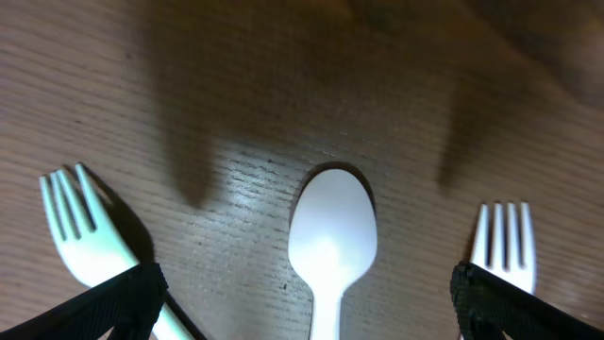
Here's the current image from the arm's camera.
[request] Going to the fork near <514, 269> after the spoon near <332, 249>, would the gripper head right or left?
[reply] right
[request] Would a block dropped immediately to the image-left of the spoon near <332, 249> crowd the space between the spoon near <332, 249> and the fork near <514, 269>?
[reply] no
